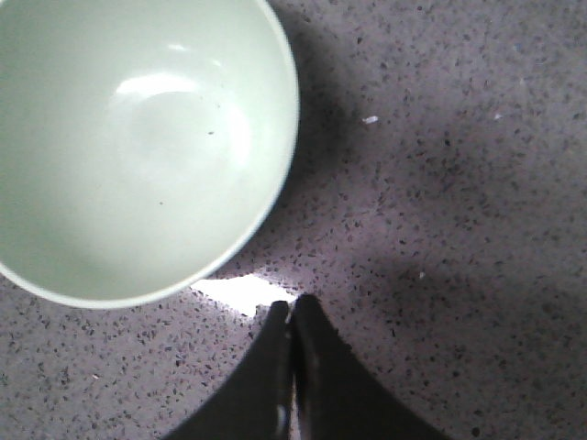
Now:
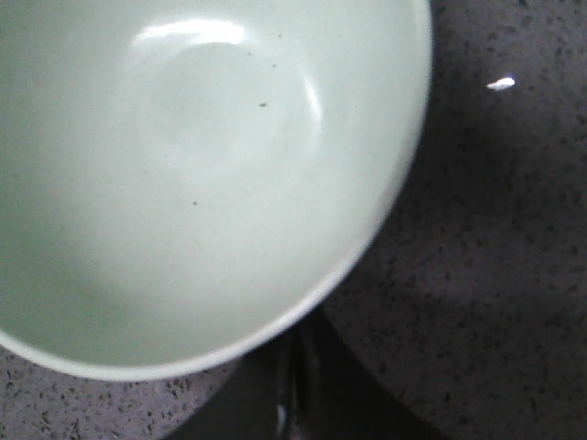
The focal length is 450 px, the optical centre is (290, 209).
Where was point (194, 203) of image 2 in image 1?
[161, 202]
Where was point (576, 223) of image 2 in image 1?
[417, 210]
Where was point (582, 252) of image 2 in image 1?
[421, 229]
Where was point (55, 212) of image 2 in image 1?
[58, 205]
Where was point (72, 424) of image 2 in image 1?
[63, 371]
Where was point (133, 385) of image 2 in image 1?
[112, 338]
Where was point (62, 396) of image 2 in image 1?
[55, 350]
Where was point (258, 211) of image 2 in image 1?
[205, 204]
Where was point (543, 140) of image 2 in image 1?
[396, 156]
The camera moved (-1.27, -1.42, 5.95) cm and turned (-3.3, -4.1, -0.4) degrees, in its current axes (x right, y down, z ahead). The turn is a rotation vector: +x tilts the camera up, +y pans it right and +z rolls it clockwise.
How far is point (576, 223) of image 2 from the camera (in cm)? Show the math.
Match in image 1: (417, 210)
Lens distortion: small
With the camera's turn undone = (417, 210) rotated by (3.3, 4.1, 0.4) degrees = (453, 185)
Disparity in x = 453 − 576 = -123 px
Pixels from centre = 453 − 290 = 163 px
Depth = (focal length × move right − pixels from centre × move ahead) / disparity = (450 × (-1.27) − 163 × 5.95) / (-123) = (-571.5 − 969.85) / (-123) = -1541.35 / (-123) = 12.5 cm
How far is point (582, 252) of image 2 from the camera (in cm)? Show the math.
Match in image 1: (421, 229)
Lens distortion: small
With the camera's turn undone = (421, 229) rotated by (3.3, 4.1, 0.4) degrees = (457, 204)
Disparity in x = 457 − 582 = -125 px
Pixels from centre = 457 − 290 = 167 px
Depth = (focal length × move right − pixels from centre × move ahead) / disparity = (450 × (-1.27) − 167 × 5.95) / (-125) = (-571.5 − 993.65) / (-125) = -1565.15 / (-125) = 12.5 cm
